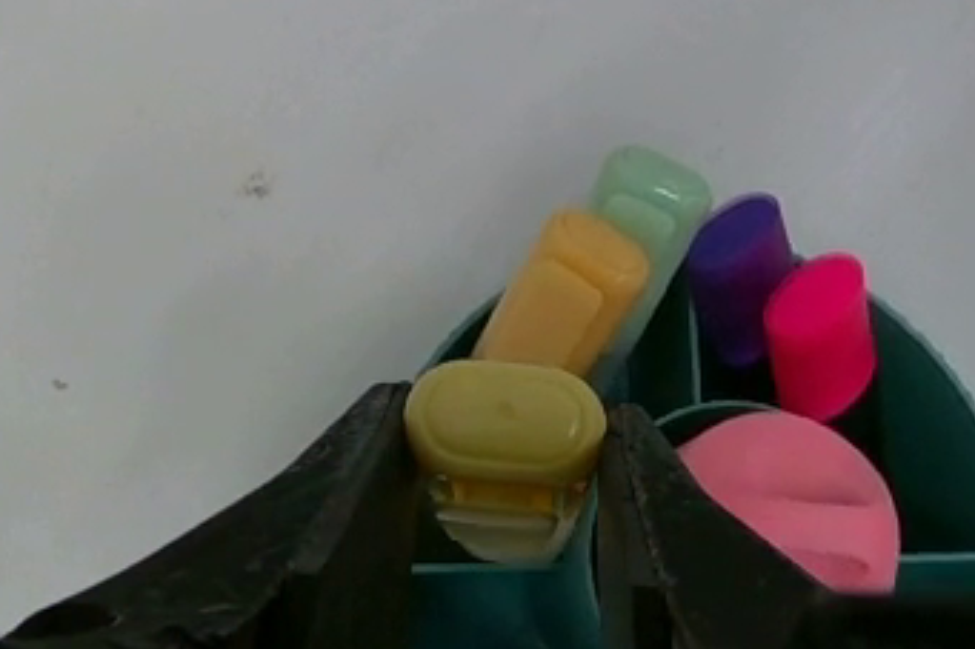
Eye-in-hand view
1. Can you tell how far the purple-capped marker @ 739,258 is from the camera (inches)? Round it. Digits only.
10
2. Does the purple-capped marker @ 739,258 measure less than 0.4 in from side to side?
No.
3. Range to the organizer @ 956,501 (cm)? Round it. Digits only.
26
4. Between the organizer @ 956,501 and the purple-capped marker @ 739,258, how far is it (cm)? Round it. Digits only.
8
